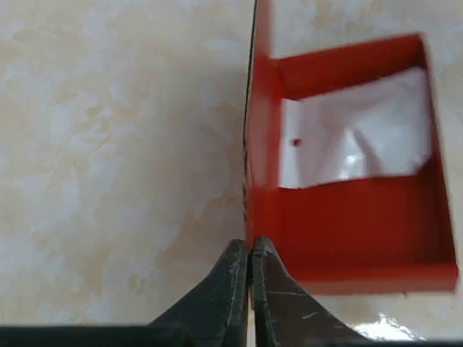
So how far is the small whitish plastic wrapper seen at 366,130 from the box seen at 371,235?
The box seen at 371,235 lies at a distance from the small whitish plastic wrapper seen at 366,130 of about 0.056 meters.

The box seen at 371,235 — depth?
The distance from the camera to the box seen at 371,235 is 0.217 meters.

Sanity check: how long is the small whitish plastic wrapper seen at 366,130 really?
The true length of the small whitish plastic wrapper seen at 366,130, not its pixel size, is 0.077 meters.

